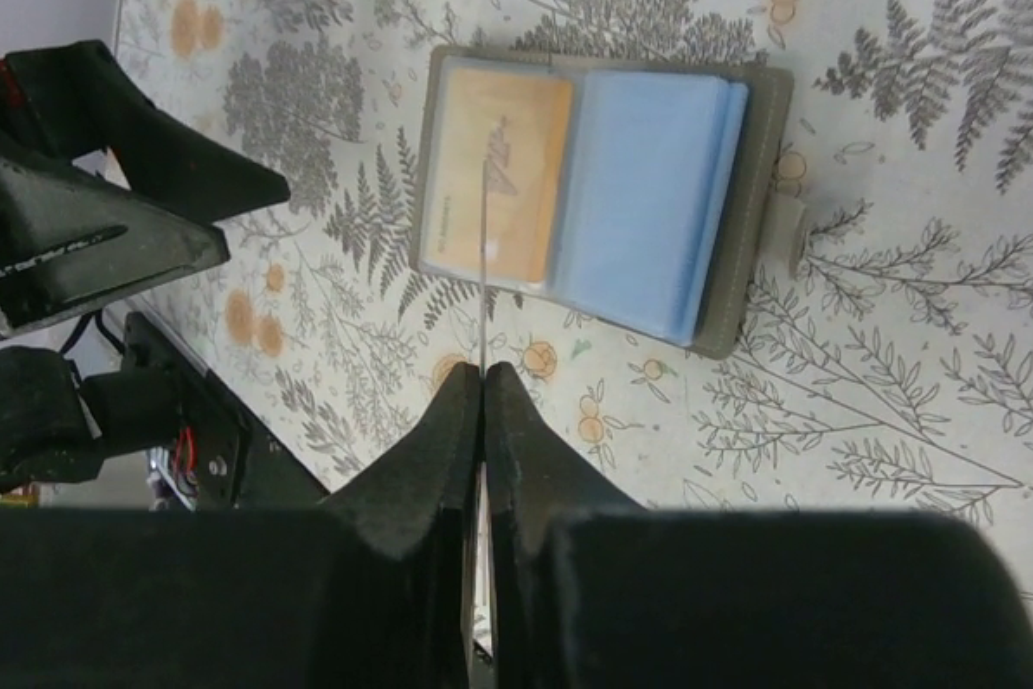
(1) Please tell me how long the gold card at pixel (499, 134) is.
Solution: 3.4 in, roughly.
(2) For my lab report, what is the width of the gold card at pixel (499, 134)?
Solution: My estimate is 2.2 in.
